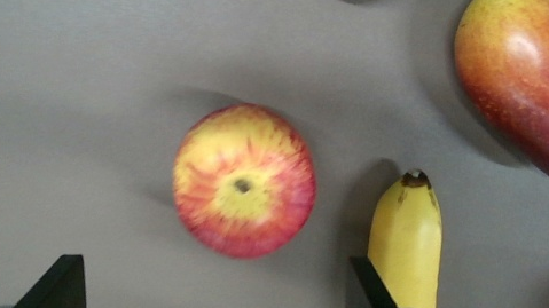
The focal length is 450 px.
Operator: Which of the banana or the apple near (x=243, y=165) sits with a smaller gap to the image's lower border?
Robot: the banana
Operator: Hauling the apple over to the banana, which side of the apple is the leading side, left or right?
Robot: right
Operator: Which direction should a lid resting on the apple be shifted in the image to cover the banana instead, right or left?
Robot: right
